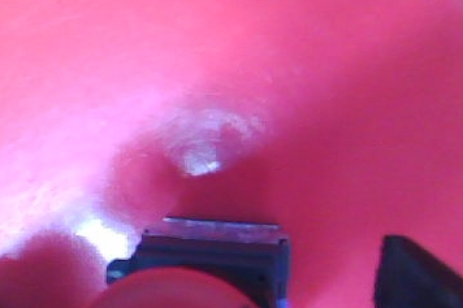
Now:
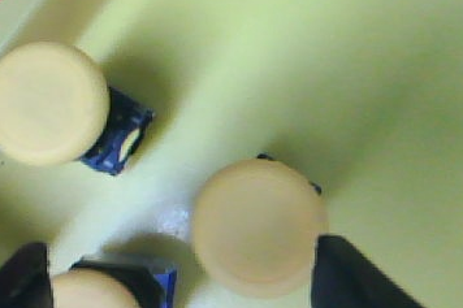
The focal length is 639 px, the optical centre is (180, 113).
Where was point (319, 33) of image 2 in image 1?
out of view
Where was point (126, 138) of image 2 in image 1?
out of view
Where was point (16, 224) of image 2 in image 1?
out of view
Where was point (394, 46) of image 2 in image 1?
out of view
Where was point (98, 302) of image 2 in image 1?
out of view
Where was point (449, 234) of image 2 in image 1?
out of view
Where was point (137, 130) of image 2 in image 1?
out of view
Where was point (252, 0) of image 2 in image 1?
out of view
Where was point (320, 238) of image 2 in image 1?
on the gripper
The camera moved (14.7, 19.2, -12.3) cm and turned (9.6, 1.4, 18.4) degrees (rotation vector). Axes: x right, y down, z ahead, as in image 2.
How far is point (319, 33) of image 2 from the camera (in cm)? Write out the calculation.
In image 1: out of view, so can't triangulate
Depth ≈ 25.4 cm
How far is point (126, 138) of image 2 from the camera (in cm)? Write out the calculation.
In image 1: out of view, so can't triangulate
Depth ≈ 21.8 cm
